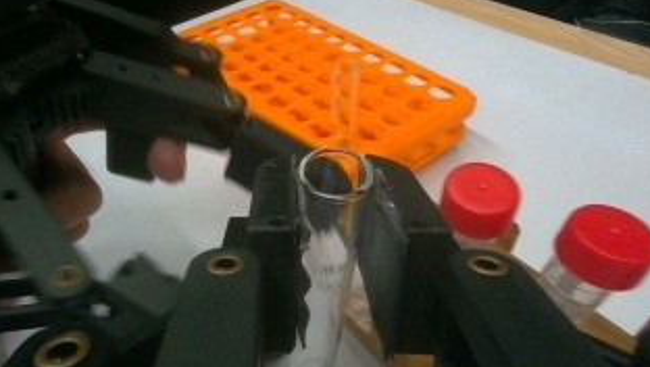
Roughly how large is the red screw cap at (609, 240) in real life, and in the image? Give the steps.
Real span ≈ 2.1 cm
Edges: (584, 280), (629, 212)
Span in the image = √((629 − 584)² + (280 − 212)²) = 82 px
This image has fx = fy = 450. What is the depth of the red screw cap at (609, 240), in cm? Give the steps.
Distance from the camera = focal length × real span ÷ span in the image = 450 × 2.1 ÷ 82 = 11.5 cm
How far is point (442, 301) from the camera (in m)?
0.072
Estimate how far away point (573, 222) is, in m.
0.116
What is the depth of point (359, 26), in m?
0.500
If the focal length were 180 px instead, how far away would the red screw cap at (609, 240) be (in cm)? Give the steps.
Distance from the camera = focal length × real span ÷ span in the image = 180 × 2.1 ÷ 82 = 4.6 cm
